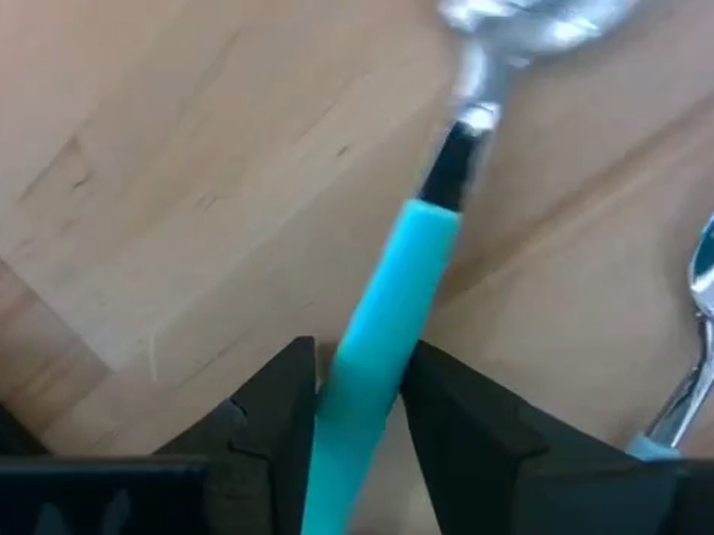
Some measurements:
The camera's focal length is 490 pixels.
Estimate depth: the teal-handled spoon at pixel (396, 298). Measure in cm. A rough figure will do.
9 cm
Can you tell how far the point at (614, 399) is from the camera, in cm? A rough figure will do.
10 cm
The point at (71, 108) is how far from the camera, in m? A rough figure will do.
0.09 m
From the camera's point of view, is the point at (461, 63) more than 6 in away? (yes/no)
No
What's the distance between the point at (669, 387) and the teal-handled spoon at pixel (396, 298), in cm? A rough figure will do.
6 cm
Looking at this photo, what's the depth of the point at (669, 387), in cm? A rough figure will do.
10 cm
